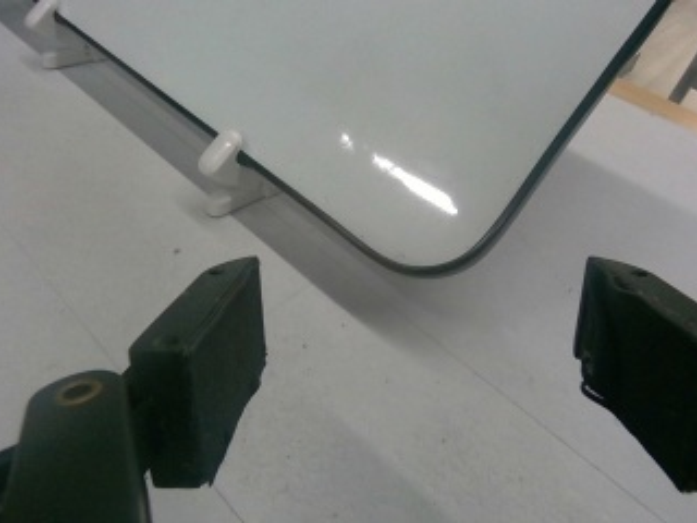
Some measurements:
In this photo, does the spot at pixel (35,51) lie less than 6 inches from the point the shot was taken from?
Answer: No.
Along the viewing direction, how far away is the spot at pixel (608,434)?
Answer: 6.6 inches.
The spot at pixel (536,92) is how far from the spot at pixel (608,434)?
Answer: 5.0 inches.
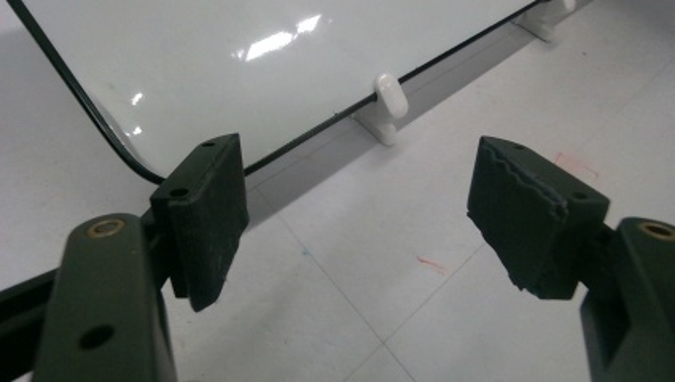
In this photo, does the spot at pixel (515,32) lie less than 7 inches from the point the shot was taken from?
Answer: No.
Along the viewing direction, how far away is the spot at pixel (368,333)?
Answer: 5.5 inches.
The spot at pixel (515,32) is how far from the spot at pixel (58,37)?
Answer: 11.0 inches.
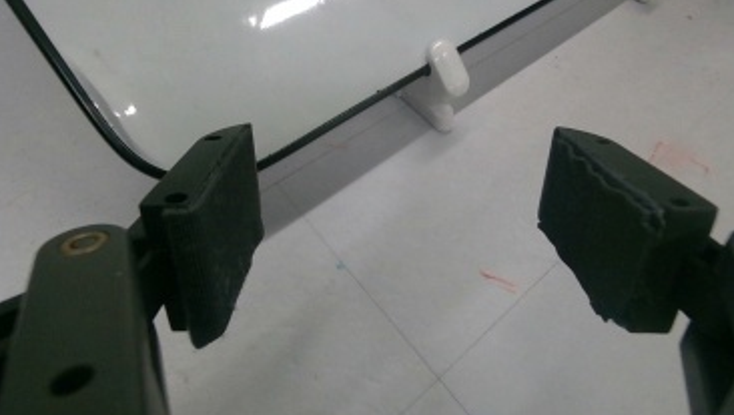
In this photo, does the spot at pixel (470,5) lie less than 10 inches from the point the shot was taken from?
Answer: Yes.
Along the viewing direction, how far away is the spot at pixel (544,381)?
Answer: 5.6 inches.
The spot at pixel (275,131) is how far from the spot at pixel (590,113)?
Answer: 6.0 inches.
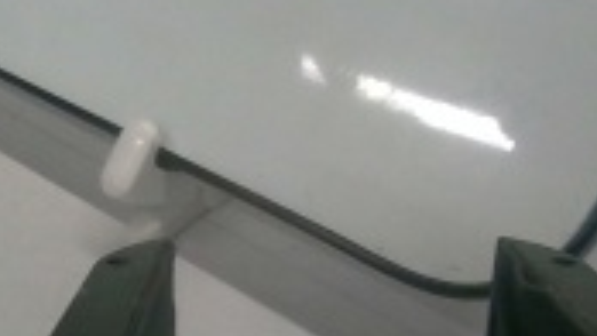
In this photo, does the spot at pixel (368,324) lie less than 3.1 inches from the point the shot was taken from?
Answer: No.
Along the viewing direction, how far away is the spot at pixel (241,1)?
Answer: 8.0 inches.
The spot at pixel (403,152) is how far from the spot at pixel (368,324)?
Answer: 1.9 inches.
